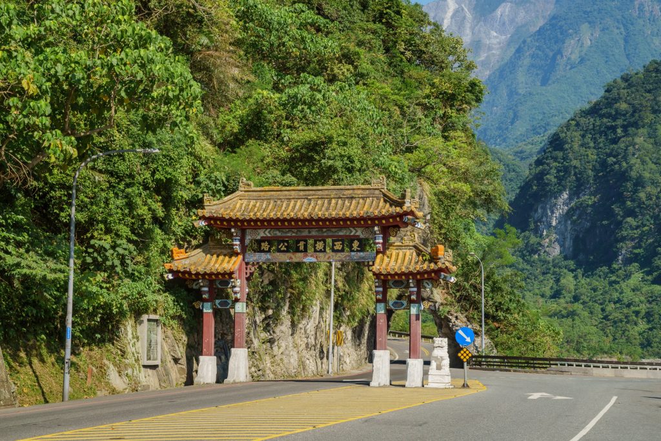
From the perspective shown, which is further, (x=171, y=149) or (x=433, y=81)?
(x=433, y=81)

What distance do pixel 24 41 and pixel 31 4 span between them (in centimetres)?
750

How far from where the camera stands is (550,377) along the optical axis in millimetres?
48250

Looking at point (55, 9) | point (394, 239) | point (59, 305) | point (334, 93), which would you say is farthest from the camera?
point (394, 239)

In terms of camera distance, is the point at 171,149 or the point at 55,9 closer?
the point at 55,9

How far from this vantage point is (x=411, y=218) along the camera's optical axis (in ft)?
105

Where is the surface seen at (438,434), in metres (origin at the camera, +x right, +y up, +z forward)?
(2.08, -4.13, 15.20)

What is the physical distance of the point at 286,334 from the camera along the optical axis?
41969mm

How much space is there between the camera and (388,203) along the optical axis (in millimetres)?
32375

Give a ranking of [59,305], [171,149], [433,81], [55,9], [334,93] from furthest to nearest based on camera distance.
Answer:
[433,81] → [334,93] → [171,149] → [59,305] → [55,9]

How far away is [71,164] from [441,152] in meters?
38.2

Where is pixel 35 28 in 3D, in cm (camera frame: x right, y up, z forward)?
(-832, 541, 2227)

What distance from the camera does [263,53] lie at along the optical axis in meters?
55.5

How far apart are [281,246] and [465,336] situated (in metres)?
9.11

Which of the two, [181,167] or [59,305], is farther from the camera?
[181,167]

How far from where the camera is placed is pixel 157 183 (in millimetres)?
33656

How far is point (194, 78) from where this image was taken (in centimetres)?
4662

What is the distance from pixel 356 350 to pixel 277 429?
44583 mm

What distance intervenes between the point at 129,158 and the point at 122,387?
29.8ft

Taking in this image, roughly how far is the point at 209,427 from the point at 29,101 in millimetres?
10619

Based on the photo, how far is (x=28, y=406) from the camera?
2322 centimetres

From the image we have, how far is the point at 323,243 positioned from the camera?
33.3 m

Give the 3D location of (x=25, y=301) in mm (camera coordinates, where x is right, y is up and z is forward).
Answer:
(-10035, -2655, 25953)
